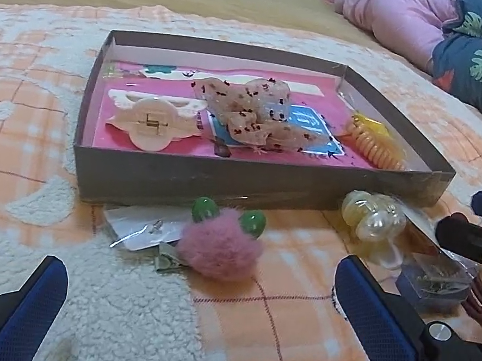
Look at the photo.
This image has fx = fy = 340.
Estimate the fluffy pink pom-pom clip's real width, not how big it looks in the image. Reply in plain English.
=> Looks like 3.8 cm.
Now determine: the shallow box or the fluffy pink pom-pom clip, which is farther from the camera? Reply in plain English.
=> It would be the shallow box.
Please give distance of the fluffy pink pom-pom clip located at [222, 246] from the shallow box located at [113, 173]. Reply in plain English.
=> 7.2 cm or so.
